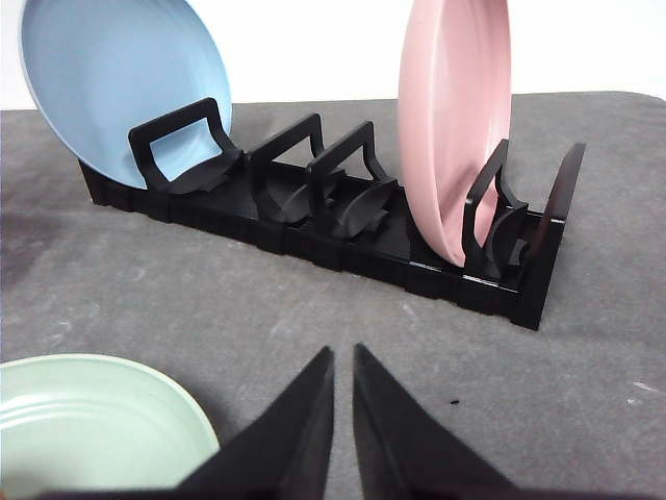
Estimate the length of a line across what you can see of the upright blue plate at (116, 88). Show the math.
True span ~ 18.7 cm
Edge pixels: (31, 94), (229, 94)
Apparent span = 229 - 31 = 198 px
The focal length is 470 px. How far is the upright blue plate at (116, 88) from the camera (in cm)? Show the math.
Distance = focal length * true span / apparent span = 470 * 18.7 / 198 = 44.4 cm
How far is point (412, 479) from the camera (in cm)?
6.8
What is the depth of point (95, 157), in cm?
38.9
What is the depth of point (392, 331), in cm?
29.5
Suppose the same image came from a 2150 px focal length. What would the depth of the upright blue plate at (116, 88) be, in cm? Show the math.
Distance = focal length * true span / apparent span = 2150 * 18.7 / 198 = 203.1 cm
